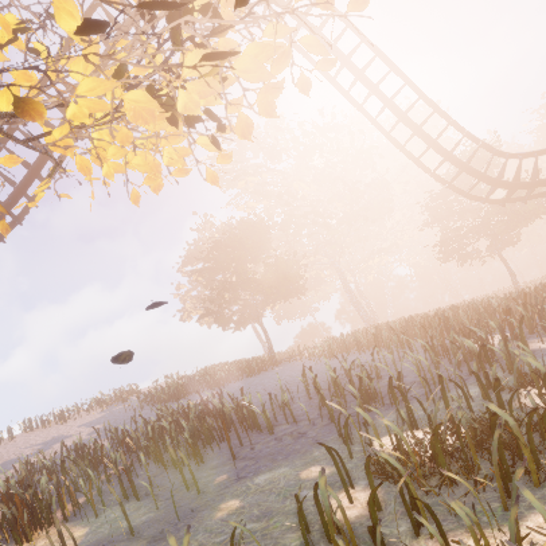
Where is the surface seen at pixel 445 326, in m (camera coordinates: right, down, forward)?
(5.71, 1.85, 14.54)

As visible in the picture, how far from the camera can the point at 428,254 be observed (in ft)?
203

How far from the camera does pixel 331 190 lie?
41.0 meters

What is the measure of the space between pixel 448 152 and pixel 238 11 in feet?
50.3

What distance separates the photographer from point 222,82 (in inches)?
220

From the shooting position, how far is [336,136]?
42839mm

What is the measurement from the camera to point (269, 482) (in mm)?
7372

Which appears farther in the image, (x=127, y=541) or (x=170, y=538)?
(x=127, y=541)

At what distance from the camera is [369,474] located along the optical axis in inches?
208

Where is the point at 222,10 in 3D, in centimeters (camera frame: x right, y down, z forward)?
(-77, -380, 674)

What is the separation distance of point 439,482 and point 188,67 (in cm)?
567

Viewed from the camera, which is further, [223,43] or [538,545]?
[223,43]

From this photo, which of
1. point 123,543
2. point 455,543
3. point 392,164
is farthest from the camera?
point 392,164

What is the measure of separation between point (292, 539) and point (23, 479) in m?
8.15

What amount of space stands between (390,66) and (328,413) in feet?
55.2

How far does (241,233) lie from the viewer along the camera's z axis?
36411mm

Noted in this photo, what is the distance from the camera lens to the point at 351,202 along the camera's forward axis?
40.6 m

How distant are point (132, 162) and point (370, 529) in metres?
5.58

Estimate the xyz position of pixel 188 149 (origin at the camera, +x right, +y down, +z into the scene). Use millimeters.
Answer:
(-1489, -2092, 7701)

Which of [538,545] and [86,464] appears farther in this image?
[86,464]

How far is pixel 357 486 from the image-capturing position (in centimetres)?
619

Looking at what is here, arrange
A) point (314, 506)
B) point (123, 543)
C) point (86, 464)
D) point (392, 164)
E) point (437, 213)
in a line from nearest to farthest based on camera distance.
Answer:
point (314, 506) → point (123, 543) → point (86, 464) → point (437, 213) → point (392, 164)

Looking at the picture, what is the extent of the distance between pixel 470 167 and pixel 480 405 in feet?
47.8
